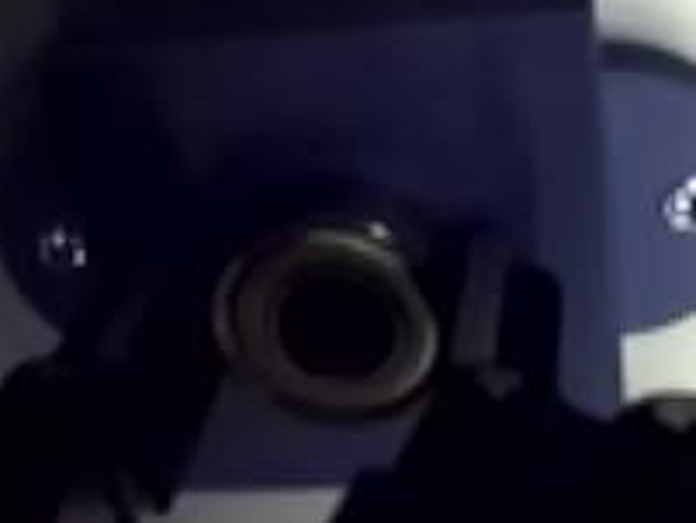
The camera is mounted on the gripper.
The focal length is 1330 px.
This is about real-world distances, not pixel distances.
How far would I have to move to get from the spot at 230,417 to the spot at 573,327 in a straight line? 0.054 m or so.
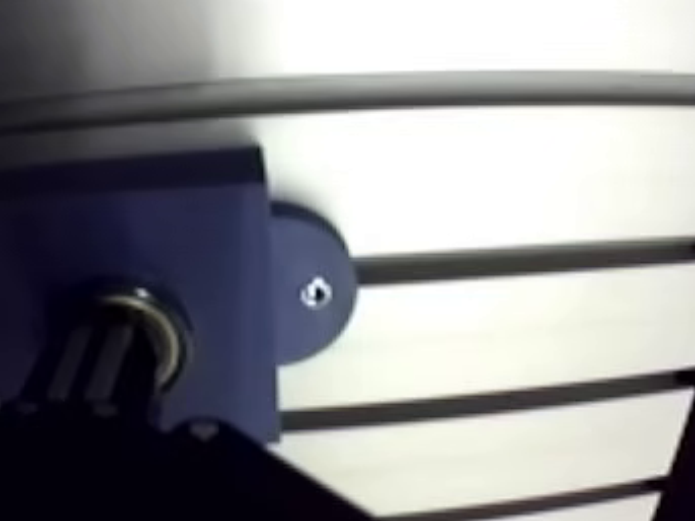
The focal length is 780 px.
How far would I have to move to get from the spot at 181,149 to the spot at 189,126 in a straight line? 0.006 m or so.
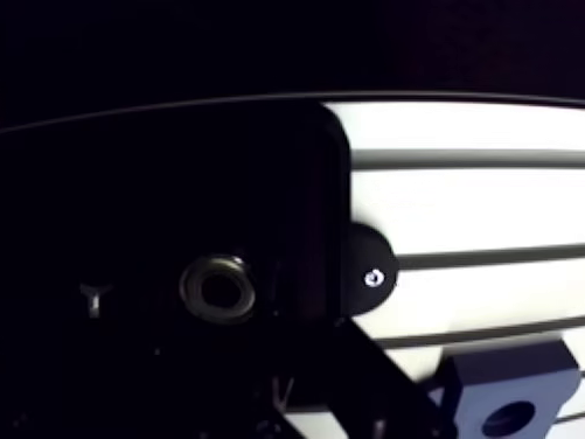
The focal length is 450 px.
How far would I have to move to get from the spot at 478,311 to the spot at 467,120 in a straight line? 0.101 m or so.
